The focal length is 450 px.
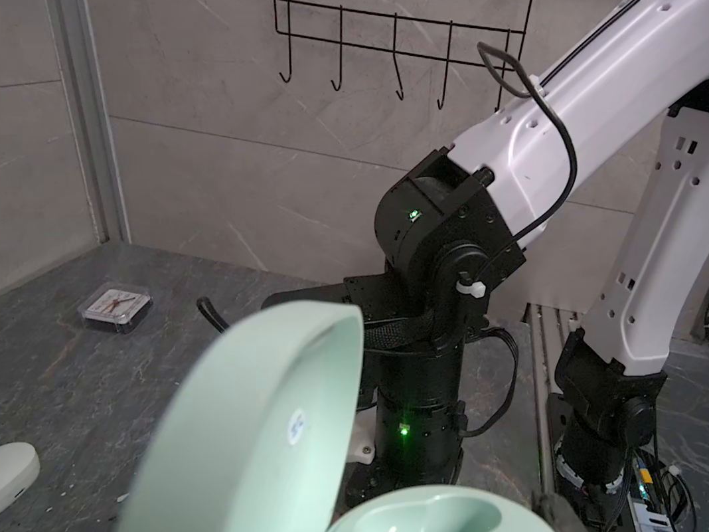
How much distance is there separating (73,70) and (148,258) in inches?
10.82

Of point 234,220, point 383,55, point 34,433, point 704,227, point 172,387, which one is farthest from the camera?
point 234,220

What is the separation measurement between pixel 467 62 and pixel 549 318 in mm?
383

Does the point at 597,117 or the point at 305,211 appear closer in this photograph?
the point at 597,117

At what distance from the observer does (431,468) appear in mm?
299

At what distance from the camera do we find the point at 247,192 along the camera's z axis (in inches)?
31.19

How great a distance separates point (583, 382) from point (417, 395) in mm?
181

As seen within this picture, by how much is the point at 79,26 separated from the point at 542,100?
2.449 ft

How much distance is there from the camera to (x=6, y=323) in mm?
634

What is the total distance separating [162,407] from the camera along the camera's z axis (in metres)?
0.516

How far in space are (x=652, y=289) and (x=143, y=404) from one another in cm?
50.5

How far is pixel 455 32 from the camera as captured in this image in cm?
58.3

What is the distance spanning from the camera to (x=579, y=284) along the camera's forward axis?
0.672 metres

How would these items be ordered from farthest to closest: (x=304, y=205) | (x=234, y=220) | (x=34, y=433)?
(x=234, y=220) → (x=304, y=205) → (x=34, y=433)

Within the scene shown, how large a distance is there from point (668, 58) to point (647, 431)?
0.284 m

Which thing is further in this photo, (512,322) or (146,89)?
(146,89)

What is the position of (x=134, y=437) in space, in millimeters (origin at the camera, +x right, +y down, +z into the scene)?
(-205, 156, 481)

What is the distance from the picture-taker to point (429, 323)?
0.242 m

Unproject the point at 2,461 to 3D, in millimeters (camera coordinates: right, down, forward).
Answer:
(-280, 152, 430)

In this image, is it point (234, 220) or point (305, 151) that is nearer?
point (305, 151)

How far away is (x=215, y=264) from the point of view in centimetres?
78.4

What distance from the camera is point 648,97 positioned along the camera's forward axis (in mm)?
232

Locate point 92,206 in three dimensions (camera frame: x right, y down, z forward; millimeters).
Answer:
(-421, -90, 853)
